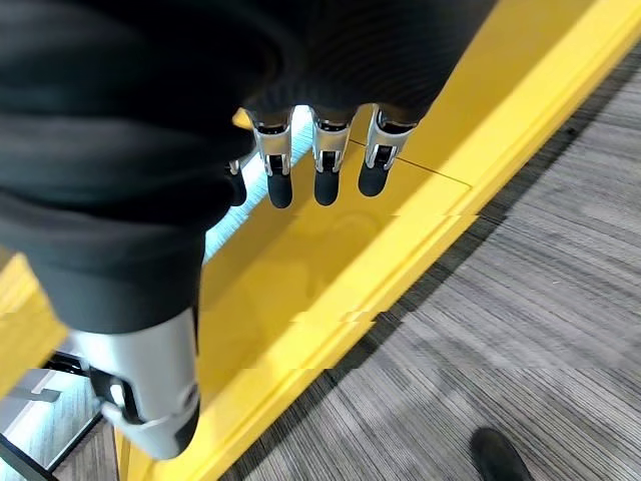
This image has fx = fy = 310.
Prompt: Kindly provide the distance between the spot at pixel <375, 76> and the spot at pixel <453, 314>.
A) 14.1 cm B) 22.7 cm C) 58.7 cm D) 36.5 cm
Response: C

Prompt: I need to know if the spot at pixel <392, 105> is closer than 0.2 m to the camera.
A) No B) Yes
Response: B

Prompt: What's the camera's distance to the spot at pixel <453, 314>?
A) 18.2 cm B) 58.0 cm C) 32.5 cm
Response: B

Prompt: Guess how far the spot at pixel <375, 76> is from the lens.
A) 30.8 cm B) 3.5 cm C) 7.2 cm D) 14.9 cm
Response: C

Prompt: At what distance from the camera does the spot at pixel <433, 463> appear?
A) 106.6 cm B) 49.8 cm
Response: B

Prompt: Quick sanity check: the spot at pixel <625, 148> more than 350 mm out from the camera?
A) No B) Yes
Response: B

